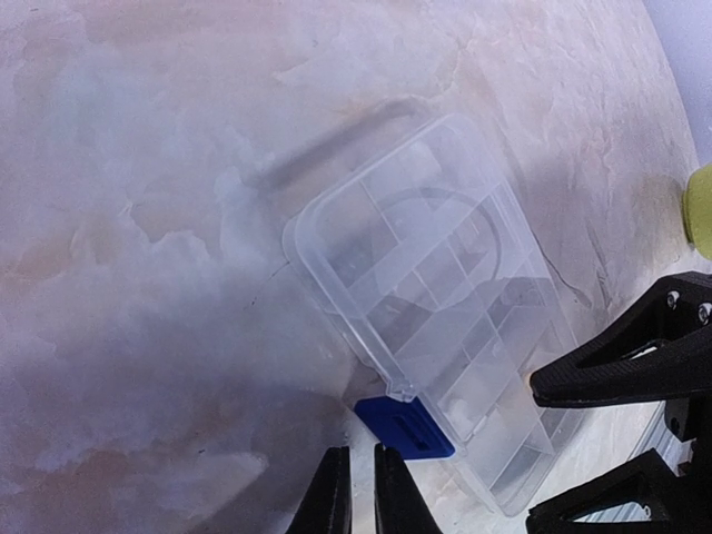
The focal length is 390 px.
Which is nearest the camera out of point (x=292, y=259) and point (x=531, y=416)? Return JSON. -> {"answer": "point (x=292, y=259)"}
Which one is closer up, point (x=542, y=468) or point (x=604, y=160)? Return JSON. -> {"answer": "point (x=542, y=468)"}
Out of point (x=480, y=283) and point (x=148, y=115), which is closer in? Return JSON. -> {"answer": "point (x=148, y=115)"}
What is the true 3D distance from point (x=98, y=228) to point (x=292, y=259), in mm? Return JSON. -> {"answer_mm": 49}
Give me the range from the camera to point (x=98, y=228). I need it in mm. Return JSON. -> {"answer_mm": 76}
